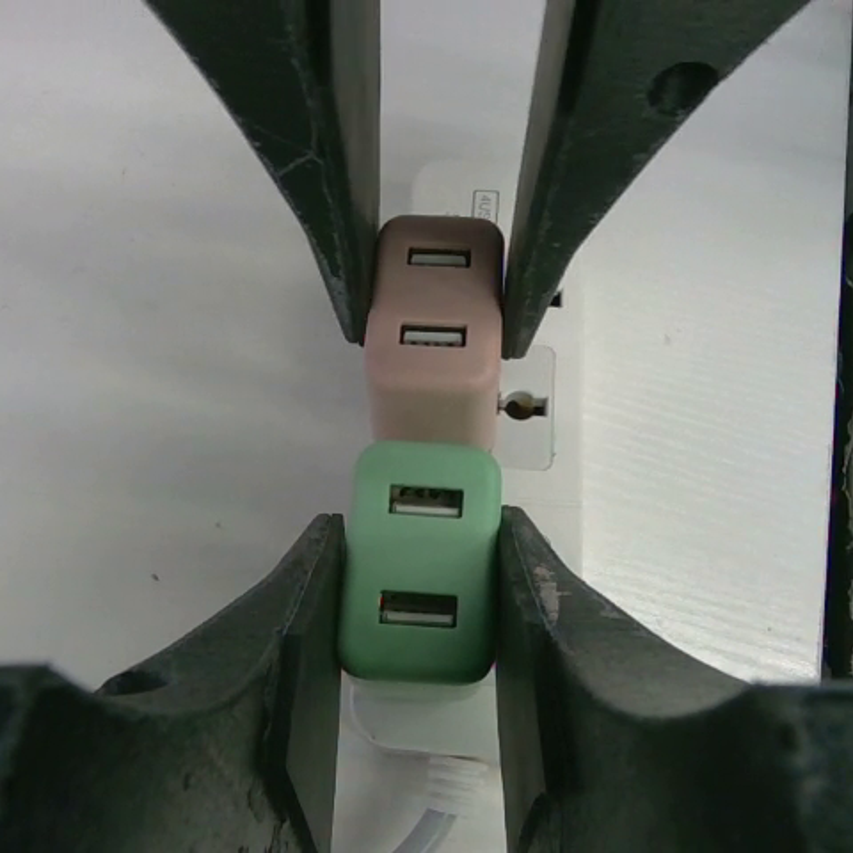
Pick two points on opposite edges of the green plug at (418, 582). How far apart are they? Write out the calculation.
True size ≈ 3.9 cm
Edges: (414, 681), (426, 444)
Size in pixels = √((426 - 414)² + (681 - 444)²) = 237 px
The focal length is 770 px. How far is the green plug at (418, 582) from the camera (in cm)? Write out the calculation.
Depth = focal length × true size / size in pixels = 770 × 3.9 / 237 = 12.7 cm
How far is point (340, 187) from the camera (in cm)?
11.4
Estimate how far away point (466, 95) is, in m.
0.274
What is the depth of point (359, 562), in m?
0.124
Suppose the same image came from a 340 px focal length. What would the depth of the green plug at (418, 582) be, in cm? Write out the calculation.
Depth = focal length × true size / size in pixels = 340 × 3.9 / 237 = 5.6 cm
